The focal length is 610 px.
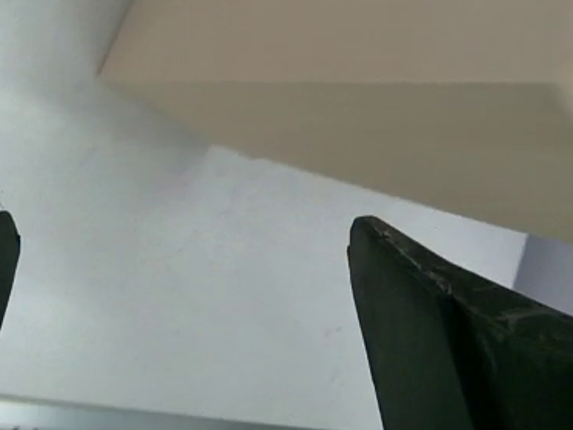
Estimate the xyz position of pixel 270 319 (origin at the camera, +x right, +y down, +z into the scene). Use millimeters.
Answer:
(-17, 98, 590)

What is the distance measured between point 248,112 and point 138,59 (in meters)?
0.089

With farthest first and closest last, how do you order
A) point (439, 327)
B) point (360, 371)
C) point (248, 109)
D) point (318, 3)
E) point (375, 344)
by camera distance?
point (360, 371) > point (248, 109) > point (318, 3) > point (375, 344) > point (439, 327)

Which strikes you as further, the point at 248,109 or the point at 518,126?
the point at 248,109

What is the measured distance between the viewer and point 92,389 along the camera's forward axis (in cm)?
47.4

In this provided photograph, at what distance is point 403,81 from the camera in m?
0.251

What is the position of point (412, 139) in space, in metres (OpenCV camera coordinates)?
(0.063, -0.038, 0.316)

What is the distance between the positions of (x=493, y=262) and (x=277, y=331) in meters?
0.376

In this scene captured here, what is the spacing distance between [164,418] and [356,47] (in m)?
0.388

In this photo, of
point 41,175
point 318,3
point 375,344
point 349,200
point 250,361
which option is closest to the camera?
point 375,344

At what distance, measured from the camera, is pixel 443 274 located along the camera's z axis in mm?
107

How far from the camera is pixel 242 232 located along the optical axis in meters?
0.546

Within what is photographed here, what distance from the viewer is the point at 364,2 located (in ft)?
0.881

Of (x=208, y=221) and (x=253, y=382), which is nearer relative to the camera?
(x=208, y=221)

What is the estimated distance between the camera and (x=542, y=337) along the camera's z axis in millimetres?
79

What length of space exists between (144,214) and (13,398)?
166mm

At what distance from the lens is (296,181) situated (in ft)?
1.902

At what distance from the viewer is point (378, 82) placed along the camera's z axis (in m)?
0.259

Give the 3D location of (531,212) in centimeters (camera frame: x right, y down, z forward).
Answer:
(11.7, -0.2, 31.2)

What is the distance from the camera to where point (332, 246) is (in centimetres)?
62.9

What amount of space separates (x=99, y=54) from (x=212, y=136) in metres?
0.107

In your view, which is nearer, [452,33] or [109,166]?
[452,33]

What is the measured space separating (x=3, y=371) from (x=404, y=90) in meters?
0.341
